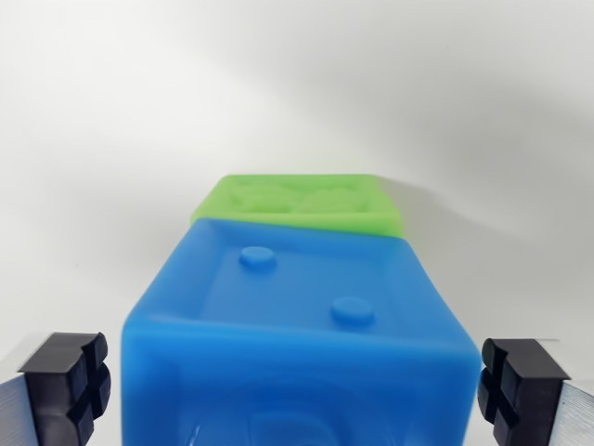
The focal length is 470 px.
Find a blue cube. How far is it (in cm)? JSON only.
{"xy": [271, 334], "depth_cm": 7.3}
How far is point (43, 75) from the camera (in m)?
0.160
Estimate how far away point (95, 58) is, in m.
0.158
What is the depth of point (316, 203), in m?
0.138
